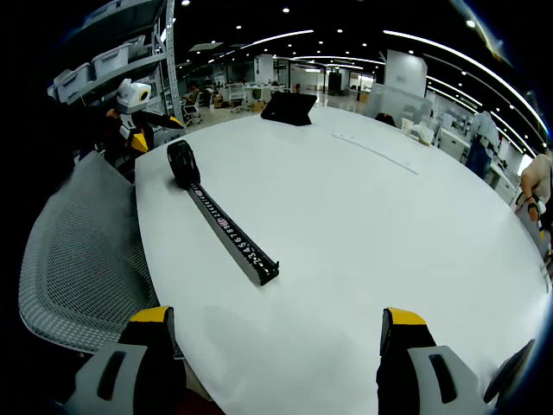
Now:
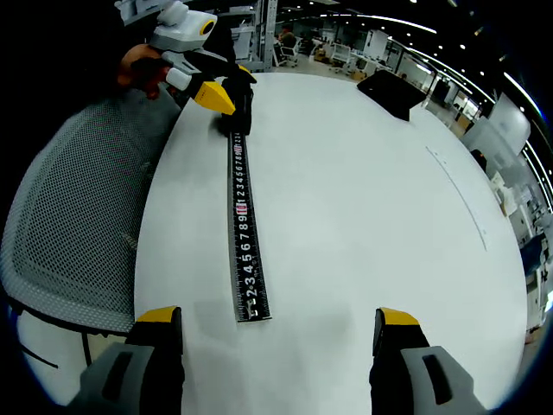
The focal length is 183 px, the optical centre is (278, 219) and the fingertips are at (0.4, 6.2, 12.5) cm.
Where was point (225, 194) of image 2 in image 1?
[204, 221]
